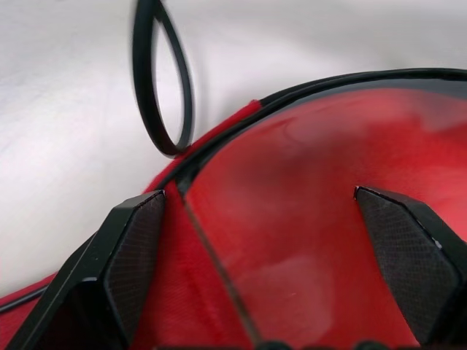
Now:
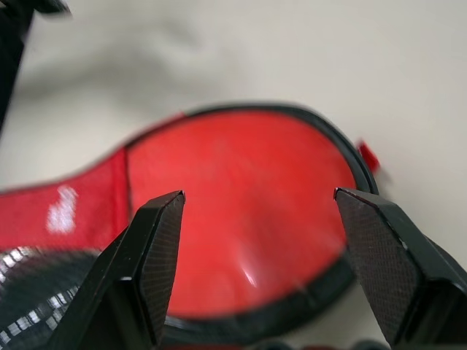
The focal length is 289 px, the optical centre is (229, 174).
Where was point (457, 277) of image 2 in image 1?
on the gripper
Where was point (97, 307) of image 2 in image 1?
on the gripper
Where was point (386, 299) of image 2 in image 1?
on the gripper
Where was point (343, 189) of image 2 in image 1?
on the gripper
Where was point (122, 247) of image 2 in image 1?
on the gripper
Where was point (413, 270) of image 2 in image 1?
on the gripper
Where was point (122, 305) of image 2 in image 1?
on the gripper
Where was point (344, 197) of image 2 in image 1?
on the gripper
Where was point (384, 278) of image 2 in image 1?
on the gripper
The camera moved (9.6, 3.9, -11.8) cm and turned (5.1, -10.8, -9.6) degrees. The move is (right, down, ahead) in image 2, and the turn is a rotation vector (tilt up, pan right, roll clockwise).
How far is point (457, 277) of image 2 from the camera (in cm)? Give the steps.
In image 1: it moves with the camera, so can't triangulate
Depth ≈ 5.8 cm
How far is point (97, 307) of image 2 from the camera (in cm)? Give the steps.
In image 1: it moves with the camera, so can't triangulate
Depth ≈ 5.4 cm
